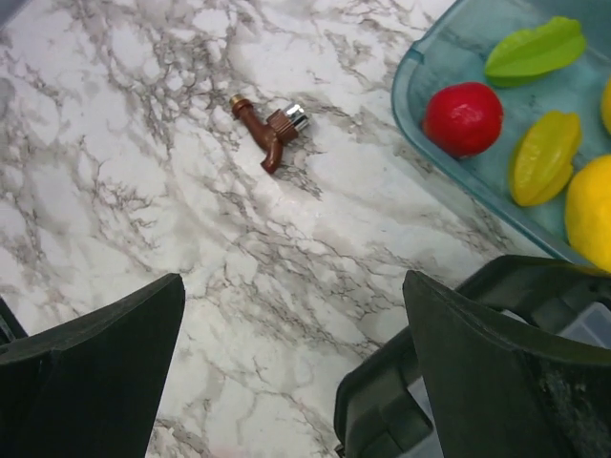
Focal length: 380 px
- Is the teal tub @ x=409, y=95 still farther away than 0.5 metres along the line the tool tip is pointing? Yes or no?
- no
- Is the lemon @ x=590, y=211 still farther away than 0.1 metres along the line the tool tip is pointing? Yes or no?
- yes
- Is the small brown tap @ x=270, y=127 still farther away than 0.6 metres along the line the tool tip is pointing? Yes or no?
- no
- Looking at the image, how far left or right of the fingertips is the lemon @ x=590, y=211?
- The arm's lateral step to align the jaws with the lemon @ x=590, y=211 is 0.266 metres to the right.
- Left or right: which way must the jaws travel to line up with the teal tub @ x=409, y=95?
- For alignment with the teal tub @ x=409, y=95, the direction of travel is right.
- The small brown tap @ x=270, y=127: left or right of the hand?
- To line up with the small brown tap @ x=270, y=127, the gripper must shift left.
